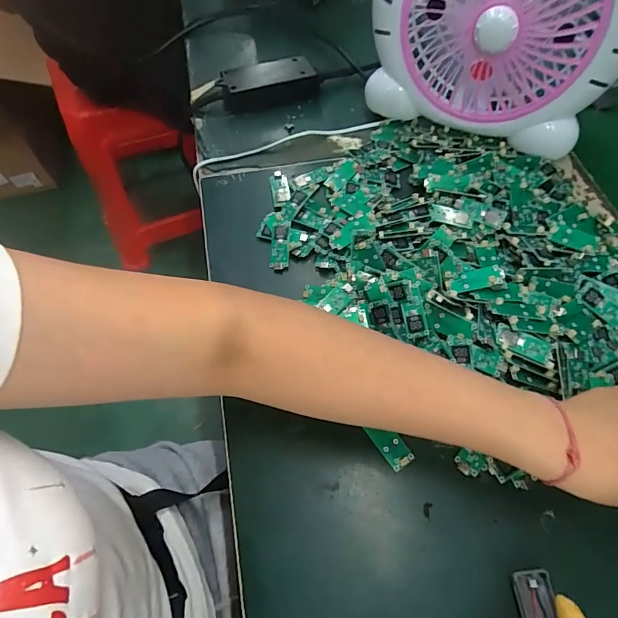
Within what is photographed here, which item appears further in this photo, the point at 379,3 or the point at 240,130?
the point at 240,130

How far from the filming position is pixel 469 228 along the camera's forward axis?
413 millimetres

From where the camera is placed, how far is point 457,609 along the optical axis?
0.895 ft

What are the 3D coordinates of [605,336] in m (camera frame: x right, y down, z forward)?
(0.264, 0.024, 0.355)

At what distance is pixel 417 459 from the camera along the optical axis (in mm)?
319

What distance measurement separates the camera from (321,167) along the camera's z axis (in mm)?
470

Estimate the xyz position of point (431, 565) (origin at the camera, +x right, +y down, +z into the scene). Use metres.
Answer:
(0.086, 0.177, 0.287)

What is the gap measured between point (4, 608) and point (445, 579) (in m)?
0.250

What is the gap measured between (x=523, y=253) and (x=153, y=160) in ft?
4.715

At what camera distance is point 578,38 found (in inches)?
14.39

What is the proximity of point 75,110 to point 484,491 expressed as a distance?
42.44 inches

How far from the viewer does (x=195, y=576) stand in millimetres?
371

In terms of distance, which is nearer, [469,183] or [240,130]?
[469,183]

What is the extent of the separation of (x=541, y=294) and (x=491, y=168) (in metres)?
0.168

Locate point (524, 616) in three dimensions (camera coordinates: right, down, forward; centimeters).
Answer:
(14.0, 19.8, 26.4)

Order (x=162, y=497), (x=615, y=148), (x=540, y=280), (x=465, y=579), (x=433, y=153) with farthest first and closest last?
(x=615, y=148), (x=433, y=153), (x=162, y=497), (x=540, y=280), (x=465, y=579)

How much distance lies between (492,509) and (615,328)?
0.200 meters

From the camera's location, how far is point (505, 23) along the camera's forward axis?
0.359 m

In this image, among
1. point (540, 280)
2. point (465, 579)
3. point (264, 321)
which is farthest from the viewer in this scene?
point (540, 280)

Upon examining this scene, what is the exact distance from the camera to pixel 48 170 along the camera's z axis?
4.337ft

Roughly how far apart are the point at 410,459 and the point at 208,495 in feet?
0.755

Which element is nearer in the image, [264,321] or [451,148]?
[264,321]

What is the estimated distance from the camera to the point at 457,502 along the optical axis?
0.997 ft
